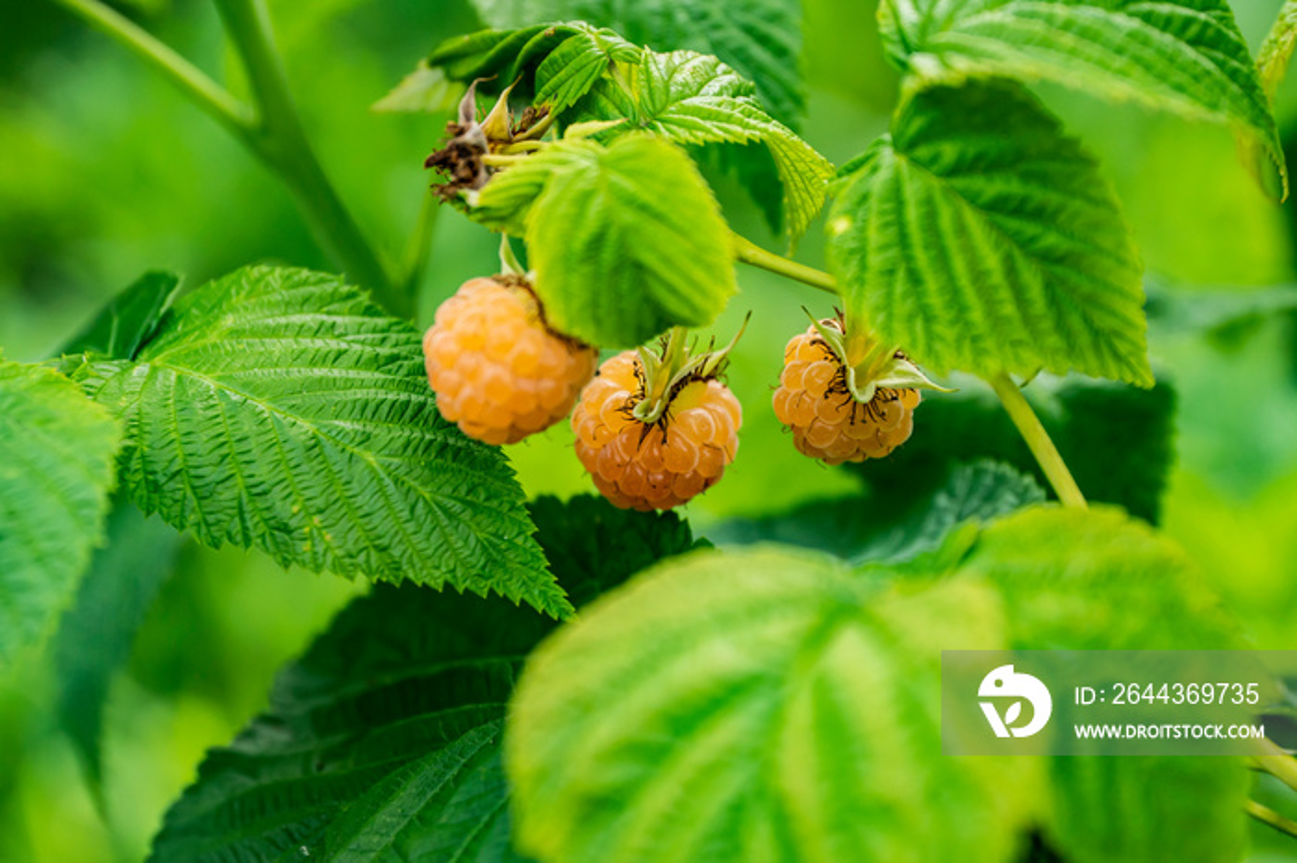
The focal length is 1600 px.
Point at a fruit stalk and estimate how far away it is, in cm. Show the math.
Location: (1038, 441)
Edge pixels: (995, 375), (1079, 508)
Size in the image = √((1079 − 995)² + (508 − 375)²) = 157 px
Physical size ≈ 1.9 cm
Distance = focal length × physical size / size in the image = 1600 × 1.9 / 157 = 19.4 cm
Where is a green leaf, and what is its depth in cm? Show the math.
Location: (317, 441)
Edge pixels: (147, 349), (566, 600)
Size in the image = √((566 − 147)² + (600 − 349)²) = 488 px
Physical size ≈ 5.8 cm
Distance = focal length × physical size / size in the image = 1600 × 5.8 / 488 = 19.0 cm
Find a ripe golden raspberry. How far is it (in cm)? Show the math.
Location: (503, 362)
Edge pixels: (447, 300), (556, 421)
Size in the image = √((556 − 447)² + (421 − 300)²) = 163 px
Physical size ≈ 1.8 cm
Distance = focal length × physical size / size in the image = 1600 × 1.8 / 163 = 17.7 cm
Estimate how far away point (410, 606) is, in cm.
23.8
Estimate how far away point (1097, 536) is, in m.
0.163
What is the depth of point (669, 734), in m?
0.149
